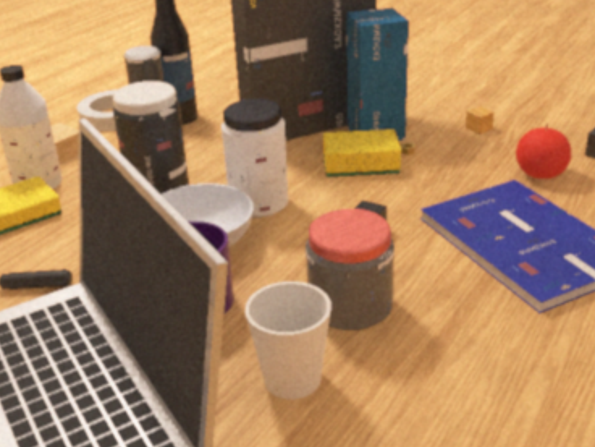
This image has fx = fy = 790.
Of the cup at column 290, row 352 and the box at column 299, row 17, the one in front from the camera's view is the cup.
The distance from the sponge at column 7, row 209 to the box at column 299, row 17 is four hundred sixty-nine millimetres.
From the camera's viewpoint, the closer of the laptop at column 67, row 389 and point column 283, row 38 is the laptop at column 67, row 389.
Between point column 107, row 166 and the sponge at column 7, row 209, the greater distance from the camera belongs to the sponge at column 7, row 209.
